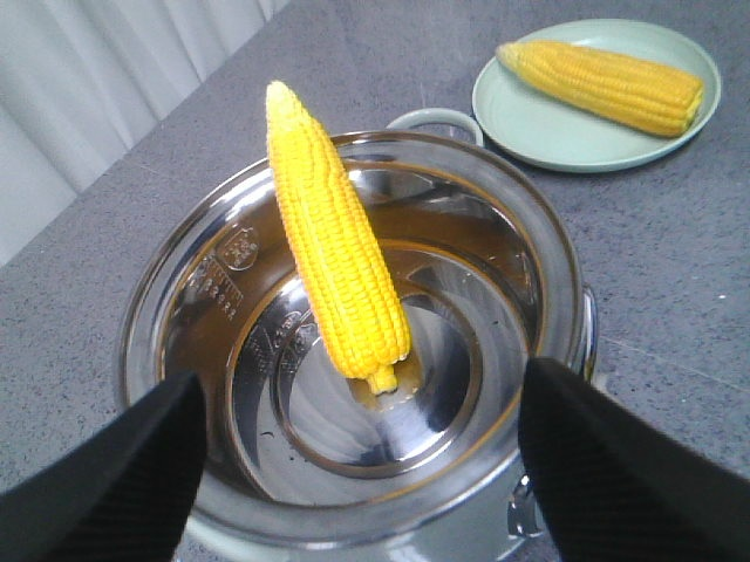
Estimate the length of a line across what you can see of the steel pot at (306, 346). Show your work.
True size ≈ 23.2 cm
Edges: (118, 346), (593, 346)
Size in pixels = 593 - 118 = 475 px
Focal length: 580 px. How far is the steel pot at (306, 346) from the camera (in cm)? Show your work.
Depth = focal length × true size / size in pixels = 580 × 23.2 / 475 = 28.3 cm
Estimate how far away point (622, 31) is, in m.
0.535
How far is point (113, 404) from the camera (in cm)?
44.8
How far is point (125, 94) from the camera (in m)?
0.645
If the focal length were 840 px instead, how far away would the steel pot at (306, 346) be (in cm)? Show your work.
Depth = focal length × true size / size in pixels = 840 × 23.2 / 475 = 41.0 cm
